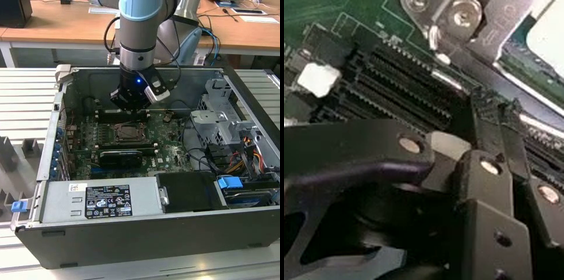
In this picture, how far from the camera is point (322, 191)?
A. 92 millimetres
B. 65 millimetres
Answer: A
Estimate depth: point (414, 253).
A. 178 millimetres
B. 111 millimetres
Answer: B
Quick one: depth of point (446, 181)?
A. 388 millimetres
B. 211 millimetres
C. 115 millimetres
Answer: C
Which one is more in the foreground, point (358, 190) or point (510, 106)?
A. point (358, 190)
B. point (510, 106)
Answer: A
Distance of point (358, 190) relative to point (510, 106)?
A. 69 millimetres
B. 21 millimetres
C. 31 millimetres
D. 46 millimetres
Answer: A
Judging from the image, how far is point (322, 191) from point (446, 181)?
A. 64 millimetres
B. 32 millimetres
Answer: B
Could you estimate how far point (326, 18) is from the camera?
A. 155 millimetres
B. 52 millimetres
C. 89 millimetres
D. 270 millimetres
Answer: A
